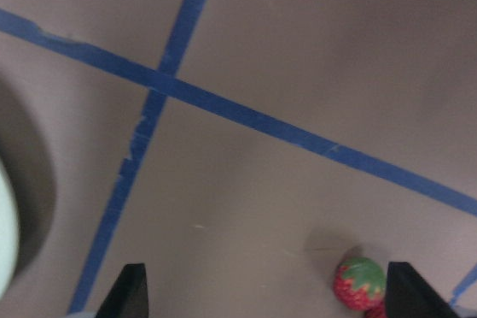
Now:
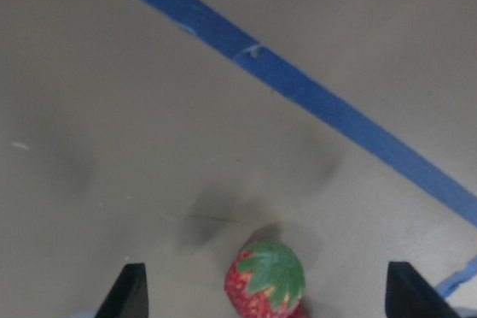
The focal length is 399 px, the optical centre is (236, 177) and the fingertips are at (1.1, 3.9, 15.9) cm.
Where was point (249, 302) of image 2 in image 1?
[354, 297]
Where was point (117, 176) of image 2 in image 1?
[257, 234]
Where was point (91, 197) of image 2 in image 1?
[241, 250]
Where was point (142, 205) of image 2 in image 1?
[272, 249]
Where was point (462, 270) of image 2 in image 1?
out of view
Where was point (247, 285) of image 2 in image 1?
[352, 286]
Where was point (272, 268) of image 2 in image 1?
[365, 273]
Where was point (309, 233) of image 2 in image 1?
[381, 247]
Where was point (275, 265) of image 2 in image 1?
[366, 271]
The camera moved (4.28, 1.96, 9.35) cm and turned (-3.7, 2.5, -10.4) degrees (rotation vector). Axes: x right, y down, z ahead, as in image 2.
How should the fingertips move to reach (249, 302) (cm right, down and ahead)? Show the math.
Same point in image 1: (354, 297)
Lens distortion: small
With the camera's turn undone = (354, 297) rotated by (3.7, -2.5, 10.4) degrees = (313, 286)
Disparity in x = 313 - 249 = 64 px
Pixels from centre = 313 - 236 = 77 px
Depth = (focal length * move right - pixels from centre * move ahead) / disparity = (399 * 4.28 - 77 * 9.35) / 64 = (1707.72 - 719.95) / 64 = 987.77 / 64 = 15.4 cm
Right of the camera = (x - centre x) * depth / focal length = (249 - 236) * 15.4 / 399 = 0.5 cm
Down from the camera = (y - centre y) * depth / focal length = (302 - 177) * 15.4 / 399 = 4.8 cm
Offset = (right, down, depth) - fingertips = (0.5, 4.8, 15.4) - (1.1, 3.9, 15.9) = (-0.6, 0.9, -0.5) cm
Between the fingers? yes
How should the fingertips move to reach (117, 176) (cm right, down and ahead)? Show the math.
Same point in image 1: (257, 234)
Lens distortion: small
With the camera's turn undone = (257, 234) rotated by (3.7, -2.5, 10.4) degrees = (231, 209)
Disparity in x = 231 - 117 = 114 px
Pixels from centre = 231 - 236 = -5 px
Depth = (focal length * move right - pixels from centre * move ahead) / disparity = (399 * 4.28 - (-5) * 9.35) / 114 = (1707.72 - (-46.75)) / 114 = 1754.47 / 114 = 15.4 cm
Right of the camera = (x - centre x) * depth / focal length = (117 - 236) * 15.4 / 399 = -4.6 cm
Down from the camera = (y - centre y) * depth / focal length = (176 - 177) * 15.4 / 399 = 0.0 cm
Offset = (right, down, depth) - fingertips = (-4.6, 0.0, 15.4) - (1.1, 3.9, 15.9) = (-5.7, -3.9, -0.5) cm
Between the fingers? no
